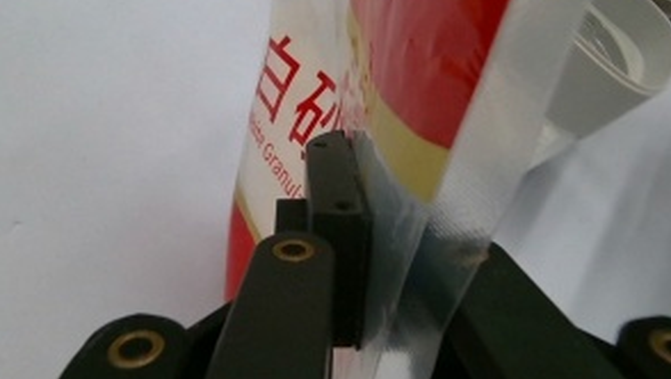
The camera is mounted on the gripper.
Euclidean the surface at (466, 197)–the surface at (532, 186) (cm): 26.9
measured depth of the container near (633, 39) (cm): 25.5
